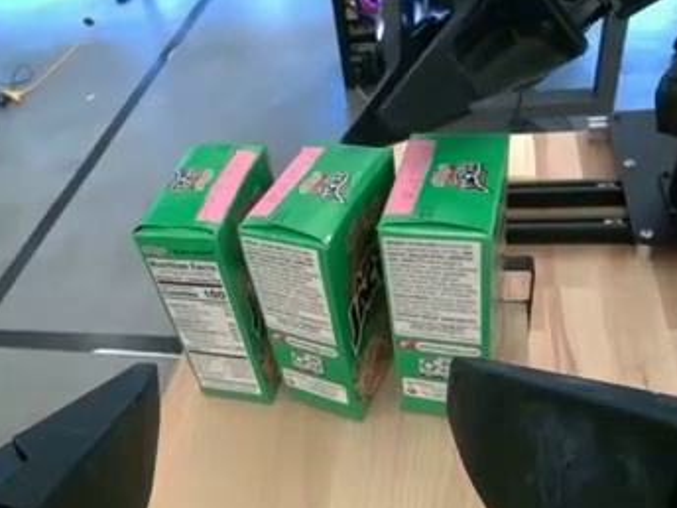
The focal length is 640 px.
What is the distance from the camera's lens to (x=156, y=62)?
3375 millimetres

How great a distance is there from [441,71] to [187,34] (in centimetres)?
365.0

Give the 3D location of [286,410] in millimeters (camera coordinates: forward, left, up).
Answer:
(338, 29, -84)

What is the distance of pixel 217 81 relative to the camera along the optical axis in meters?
3.061

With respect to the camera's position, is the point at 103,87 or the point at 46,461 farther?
the point at 103,87

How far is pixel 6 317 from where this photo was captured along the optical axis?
193.4cm

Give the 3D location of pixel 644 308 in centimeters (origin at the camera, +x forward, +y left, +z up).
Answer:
(55.9, -24.6, -4.5)

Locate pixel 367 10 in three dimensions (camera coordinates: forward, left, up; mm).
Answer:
(2583, -100, 954)

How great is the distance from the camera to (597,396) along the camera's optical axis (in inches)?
3.13

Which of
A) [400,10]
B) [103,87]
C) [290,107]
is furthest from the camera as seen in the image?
[103,87]

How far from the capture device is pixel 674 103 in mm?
546

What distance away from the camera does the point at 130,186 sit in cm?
243.5

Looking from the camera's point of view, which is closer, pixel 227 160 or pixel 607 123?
pixel 227 160

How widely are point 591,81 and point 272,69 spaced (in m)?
1.514

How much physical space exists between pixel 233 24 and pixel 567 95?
217.6cm

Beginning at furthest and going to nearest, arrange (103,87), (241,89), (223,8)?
1. (223,8)
2. (103,87)
3. (241,89)

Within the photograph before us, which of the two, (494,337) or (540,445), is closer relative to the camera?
(540,445)

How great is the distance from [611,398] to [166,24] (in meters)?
4.090

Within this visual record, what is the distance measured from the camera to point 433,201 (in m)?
0.259

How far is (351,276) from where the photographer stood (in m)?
0.281

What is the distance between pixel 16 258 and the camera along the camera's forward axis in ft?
7.149

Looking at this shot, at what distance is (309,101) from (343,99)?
0.153m
